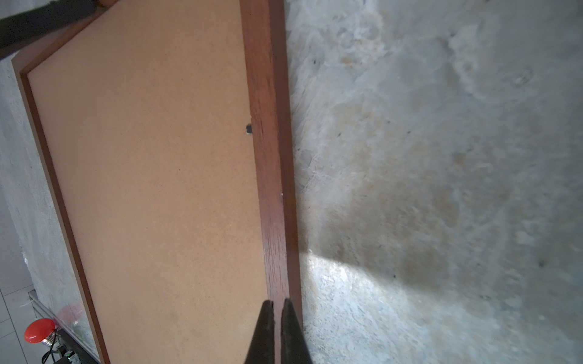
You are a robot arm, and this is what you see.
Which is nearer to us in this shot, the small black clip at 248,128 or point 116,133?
The small black clip at 248,128.
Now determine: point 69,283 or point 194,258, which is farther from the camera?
Point 69,283.
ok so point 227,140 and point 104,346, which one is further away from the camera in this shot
Point 104,346.
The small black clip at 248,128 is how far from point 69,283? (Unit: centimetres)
47.9 centimetres.
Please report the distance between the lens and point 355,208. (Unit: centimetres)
10.3 centimetres.
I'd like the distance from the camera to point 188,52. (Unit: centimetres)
12.1 centimetres.
